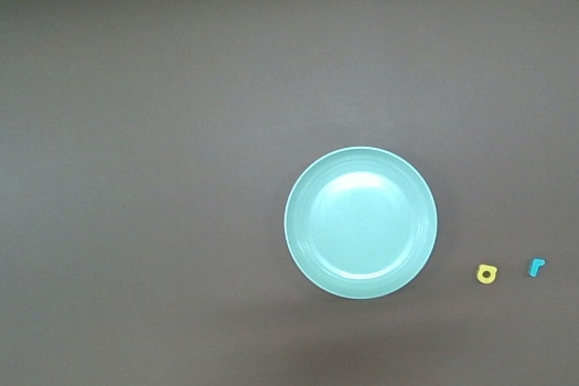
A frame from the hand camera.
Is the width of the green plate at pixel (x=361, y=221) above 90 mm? Yes
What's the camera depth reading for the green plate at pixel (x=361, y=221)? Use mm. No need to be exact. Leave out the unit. 569
